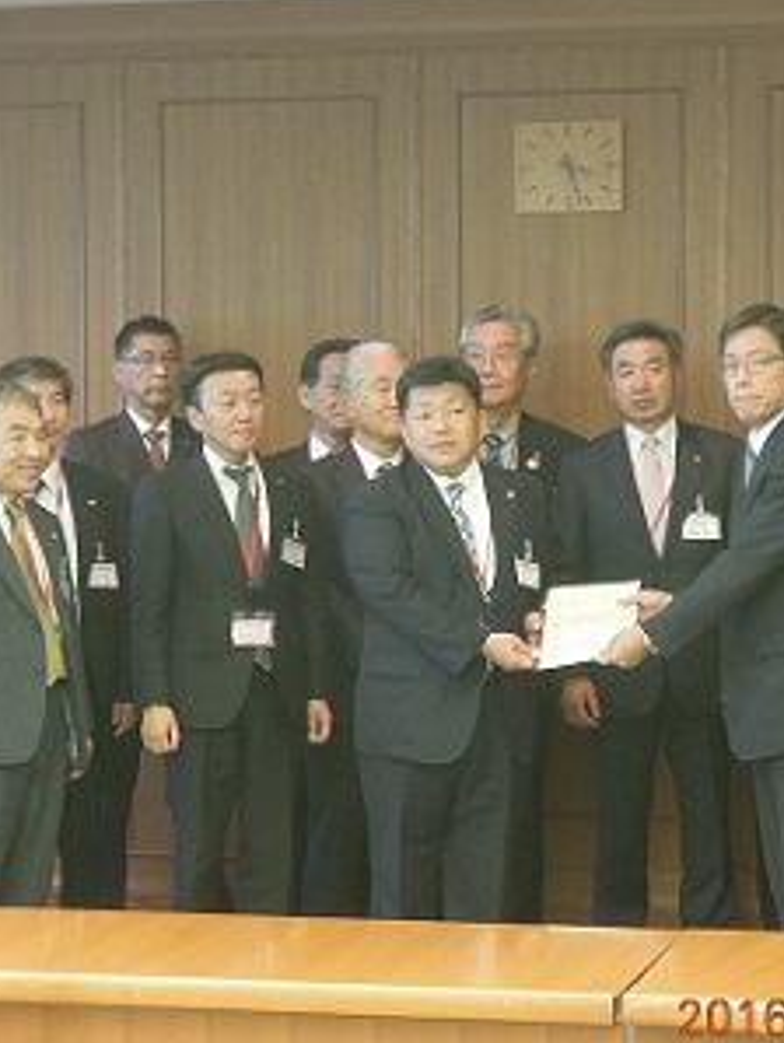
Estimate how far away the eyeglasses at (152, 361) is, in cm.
925.0
